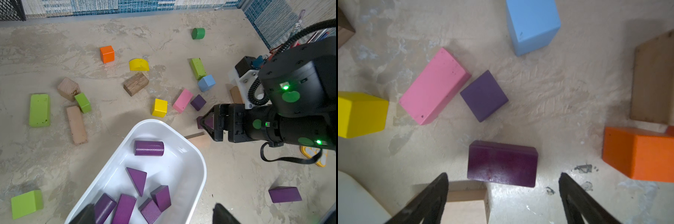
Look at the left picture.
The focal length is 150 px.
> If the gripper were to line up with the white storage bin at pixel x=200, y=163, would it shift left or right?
Right, that's it.
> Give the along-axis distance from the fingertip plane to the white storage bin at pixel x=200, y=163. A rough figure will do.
Something like 16 cm.
